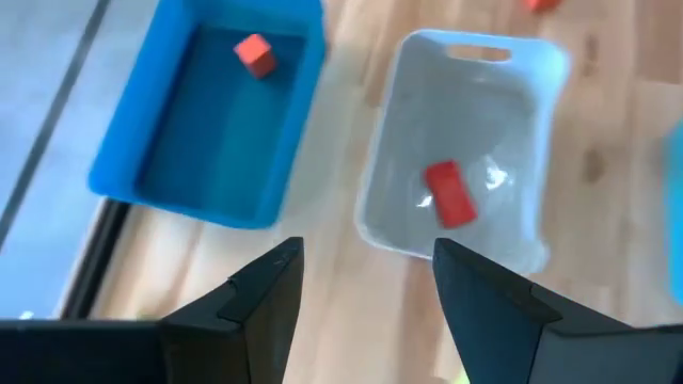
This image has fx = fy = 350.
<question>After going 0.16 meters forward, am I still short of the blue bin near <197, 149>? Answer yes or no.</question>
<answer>yes</answer>
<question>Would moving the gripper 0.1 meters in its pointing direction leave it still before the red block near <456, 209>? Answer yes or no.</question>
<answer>yes</answer>
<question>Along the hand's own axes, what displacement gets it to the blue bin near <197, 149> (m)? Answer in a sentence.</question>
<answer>It's 0.179 meters to the left, 0.031 meters down and 0.294 meters forward in the gripper's frame.</answer>
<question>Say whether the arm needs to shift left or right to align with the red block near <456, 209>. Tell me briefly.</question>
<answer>Pretty sure it's right.</answer>
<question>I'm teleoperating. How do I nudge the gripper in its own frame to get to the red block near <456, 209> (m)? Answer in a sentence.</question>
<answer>The gripper should go 0.094 meters to the right, 0.067 meters down and 0.201 meters forward.</answer>
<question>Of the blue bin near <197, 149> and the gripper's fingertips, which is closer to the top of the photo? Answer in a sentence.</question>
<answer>The blue bin near <197, 149> is nearer the top of the photo than the gripper's fingertips.</answer>
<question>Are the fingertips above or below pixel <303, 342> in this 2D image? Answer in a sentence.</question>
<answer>The fingertips appear above pixel <303, 342> in the 2D image.</answer>
